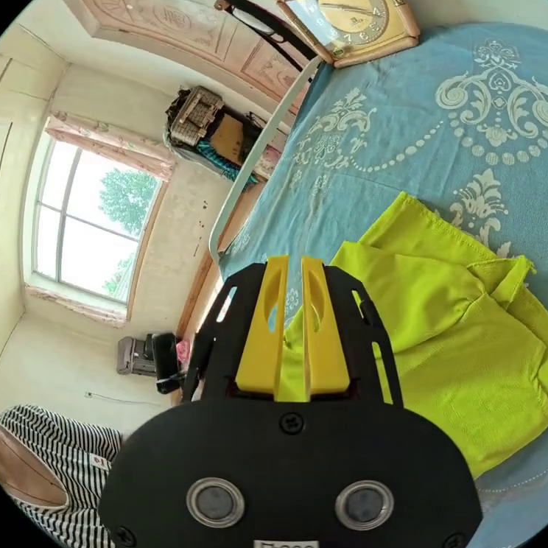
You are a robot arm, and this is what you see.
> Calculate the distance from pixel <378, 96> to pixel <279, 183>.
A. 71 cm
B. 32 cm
B. 32 cm
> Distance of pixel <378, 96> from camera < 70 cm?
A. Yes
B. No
A. Yes
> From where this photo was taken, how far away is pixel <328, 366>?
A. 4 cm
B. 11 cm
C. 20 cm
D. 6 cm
D. 6 cm
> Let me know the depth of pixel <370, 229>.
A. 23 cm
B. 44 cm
A. 23 cm
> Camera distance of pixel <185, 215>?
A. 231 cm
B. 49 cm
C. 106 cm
A. 231 cm
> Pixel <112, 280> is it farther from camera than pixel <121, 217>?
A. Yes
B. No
A. Yes
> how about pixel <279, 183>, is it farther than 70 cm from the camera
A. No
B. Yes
A. No
